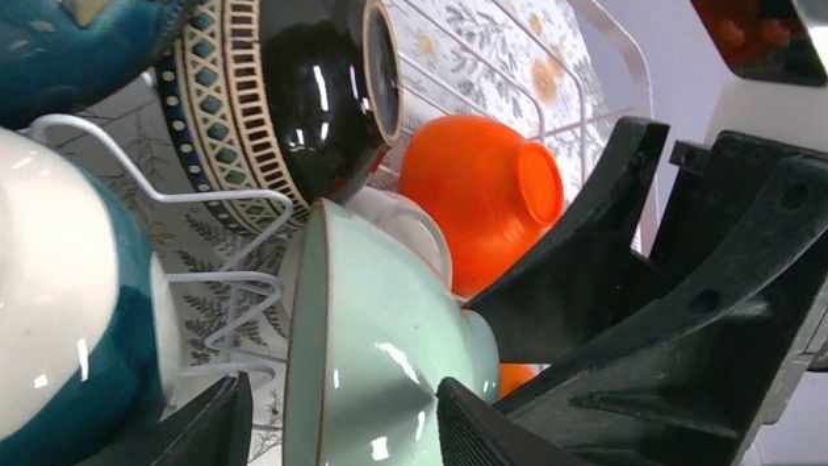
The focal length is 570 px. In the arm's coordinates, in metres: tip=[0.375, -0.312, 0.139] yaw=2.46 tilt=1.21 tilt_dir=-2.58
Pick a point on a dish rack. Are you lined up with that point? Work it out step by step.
Dish rack: at (239, 357)
Spot straight below the gripper: (340, 382)
Offset right in the picture: about 0.040 m (measured in the arm's xy plane; from this camera angle, the point appears left of the landing spot)
Offset up in the picture: about 0.024 m
Picture right, in the arm's axes = (cos(yaw), sin(yaw)) = (cos(2.46), sin(2.46)) = (-0.777, 0.630)
Picture up, in the arm's axes = (-sin(yaw), cos(yaw)) = (-0.630, -0.777)
Move = offset right * picture right + offset up * picture up = 0.040 * (-0.777, 0.630) + 0.024 * (-0.630, -0.777) = (-0.046, 0.007) m
New position = tip + move = (0.375, -0.312) + (-0.046, 0.007) = (0.329, -0.305) m
Length of the move = sqrt((-0.046)^2 + 0.007^2) = 0.047 m
Lined up (within 0.02 m)? 0.047 >= 0.02, so no
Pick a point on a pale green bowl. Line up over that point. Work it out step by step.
Pale green bowl: at (385, 337)
Spot straight below the gripper: (340, 382)
Offset right in the picture: about 0.005 m
Offset up in the picture: about 0.011 m
Picture right, in the arm's axes = (cos(yaw), sin(yaw)) = (cos(2.46), sin(2.46)) = (-0.777, 0.630)
Picture up, in the arm's axes = (-sin(yaw), cos(yaw)) = (-0.630, -0.777)
Move = offset right * picture right + offset up * picture up = 0.005 * (-0.777, 0.630) + 0.011 * (-0.630, -0.777) = (-0.011, -0.005) m
New position = tip + move = (0.375, -0.312) + (-0.011, -0.005) = (0.364, -0.317) m
Length of the move = sqrt((-0.011)^2 + (-0.005)^2) = 0.012 m
Lined up before moving (within 0.02 m)? 0.012 < 0.02, so yes
